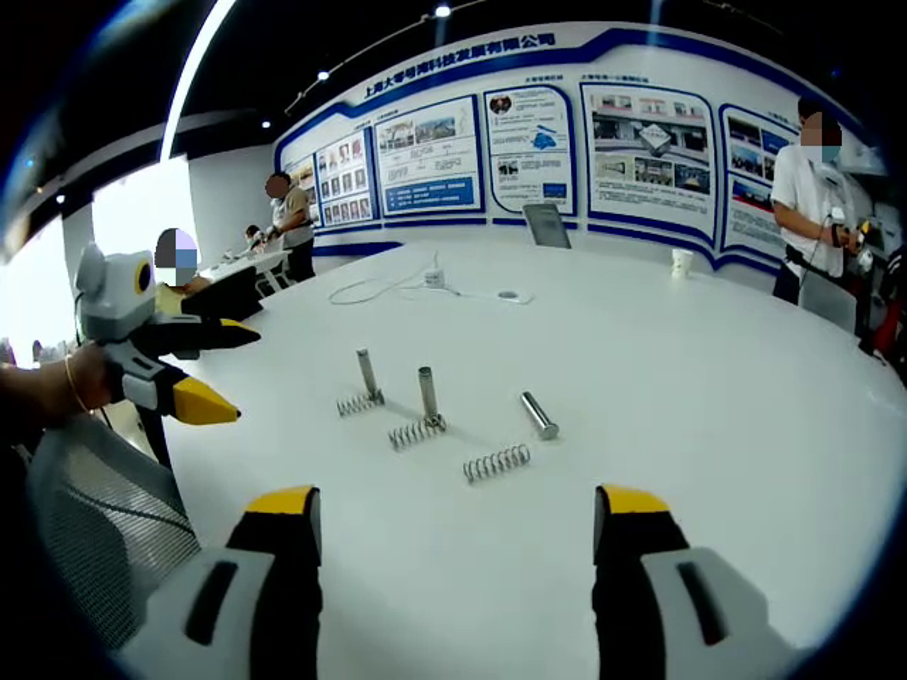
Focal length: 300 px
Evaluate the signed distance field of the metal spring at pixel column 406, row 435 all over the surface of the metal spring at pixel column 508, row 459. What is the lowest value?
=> 5 centimeters.
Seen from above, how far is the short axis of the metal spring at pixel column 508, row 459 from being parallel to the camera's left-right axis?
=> 74 deg.
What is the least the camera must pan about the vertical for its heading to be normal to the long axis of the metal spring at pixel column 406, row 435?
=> 29 deg.
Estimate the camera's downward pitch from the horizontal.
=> 27 deg.
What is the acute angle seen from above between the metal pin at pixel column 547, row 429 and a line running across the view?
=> 73 deg.
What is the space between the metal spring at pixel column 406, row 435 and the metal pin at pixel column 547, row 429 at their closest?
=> 8 centimeters.
